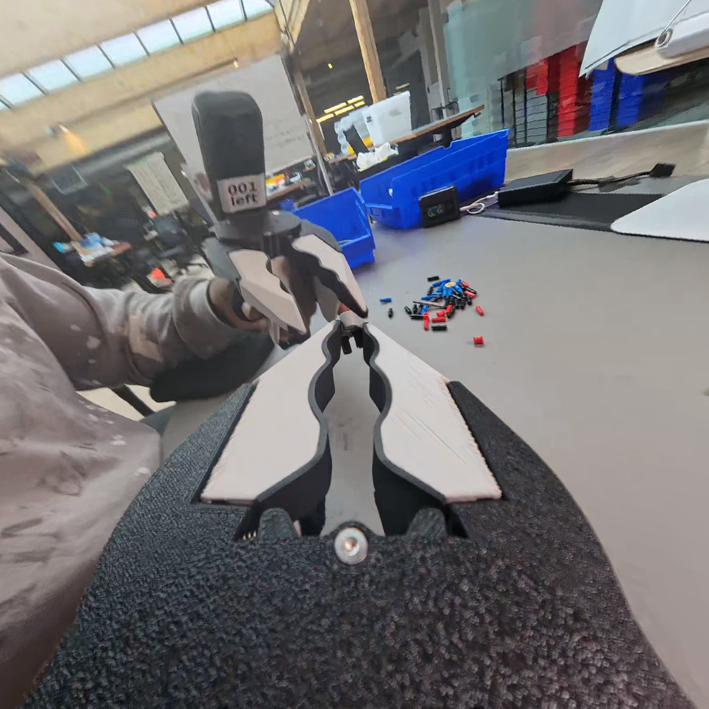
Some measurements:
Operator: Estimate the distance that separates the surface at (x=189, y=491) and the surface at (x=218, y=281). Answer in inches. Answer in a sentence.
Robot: Taking depth into account, the surface at (x=189, y=491) and the surface at (x=218, y=281) are 10.3 inches apart.
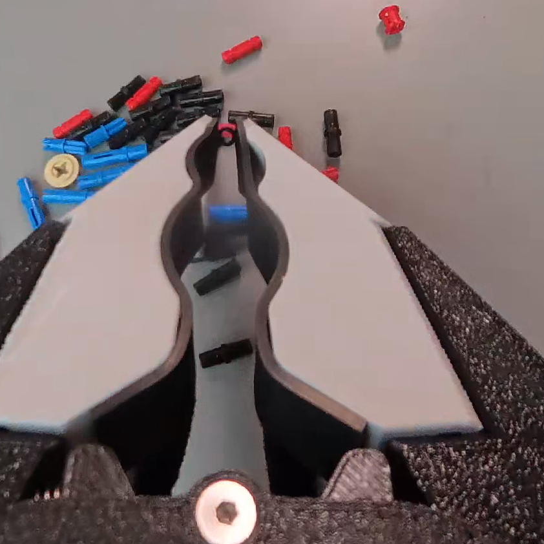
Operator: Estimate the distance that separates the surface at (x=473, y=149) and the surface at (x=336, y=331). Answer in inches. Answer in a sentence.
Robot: Taking depth into account, the surface at (x=473, y=149) and the surface at (x=336, y=331) are 4.8 inches apart.
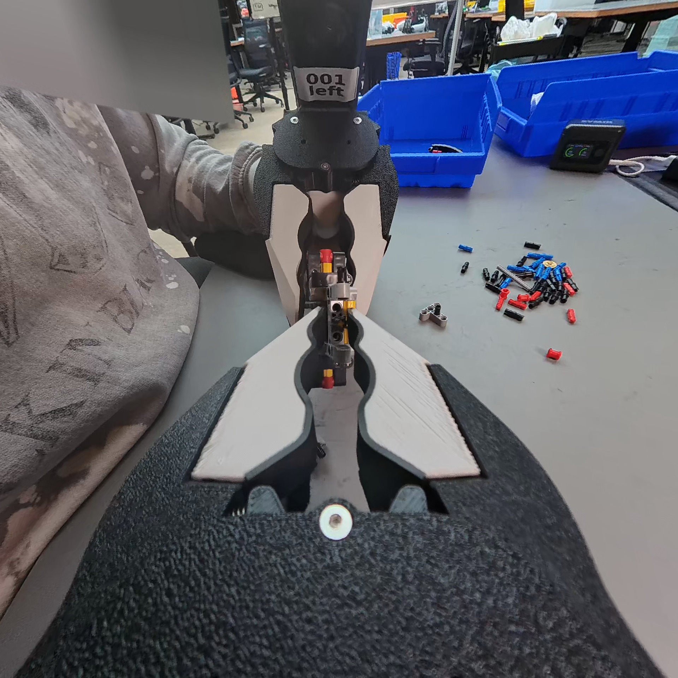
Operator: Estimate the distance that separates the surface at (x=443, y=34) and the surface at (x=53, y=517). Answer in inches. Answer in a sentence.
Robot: Taking depth into account, the surface at (x=443, y=34) and the surface at (x=53, y=517) are 184.7 inches apart.
